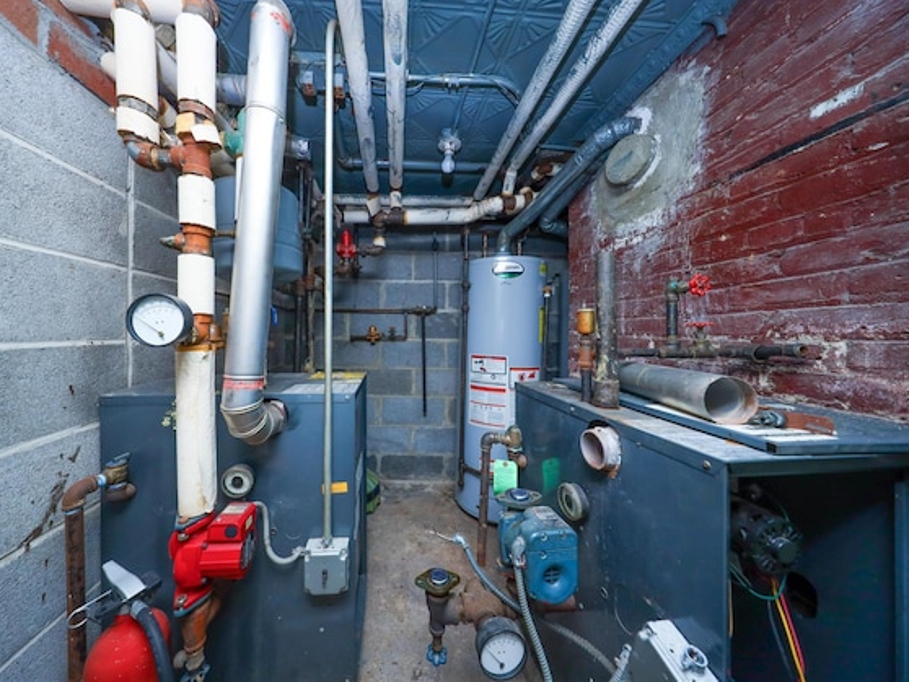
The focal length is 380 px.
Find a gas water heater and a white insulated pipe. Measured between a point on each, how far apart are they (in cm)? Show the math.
Gas water heater: at (499, 358), depth ≈ 219.3 cm
White insulated pipe: at (194, 282), depth ≈ 103.6 cm
Offset across the image ≈ 112.8 cm
Depth offset = 219.3 - 103.6 = 115.7 cm
Straight-line distance = √(offset across the image² + depth offset²) = √(112.8² + 115.7²) = 161.6 cm
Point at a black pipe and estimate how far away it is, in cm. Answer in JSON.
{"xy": [567, 176], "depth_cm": 196.7}
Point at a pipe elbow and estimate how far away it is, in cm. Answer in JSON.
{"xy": [254, 420], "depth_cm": 104.7}
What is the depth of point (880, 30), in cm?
98.6
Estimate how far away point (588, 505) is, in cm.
104.7
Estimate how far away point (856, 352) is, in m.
1.04
